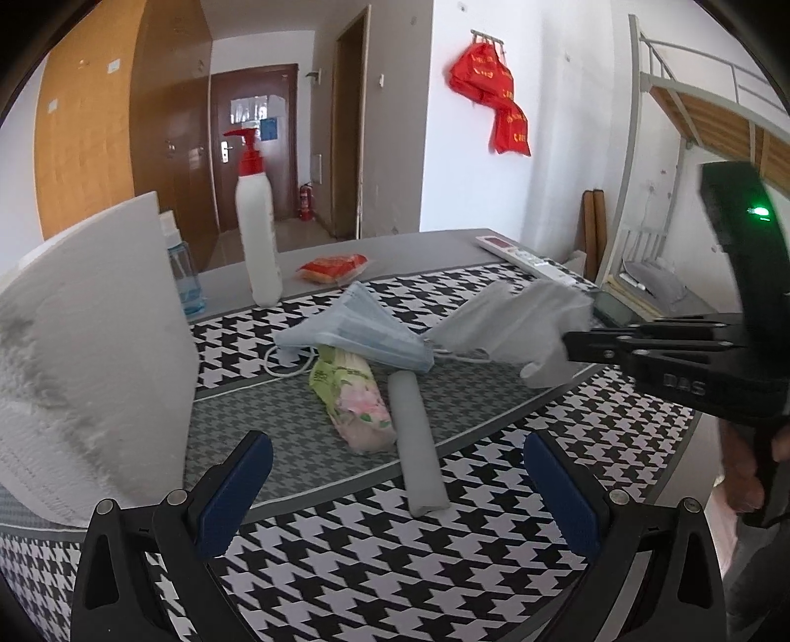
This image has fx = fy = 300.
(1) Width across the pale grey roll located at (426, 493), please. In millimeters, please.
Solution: 23 millimeters
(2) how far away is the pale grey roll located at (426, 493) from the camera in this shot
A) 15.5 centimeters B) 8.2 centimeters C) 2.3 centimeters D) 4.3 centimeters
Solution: A) 15.5 centimeters
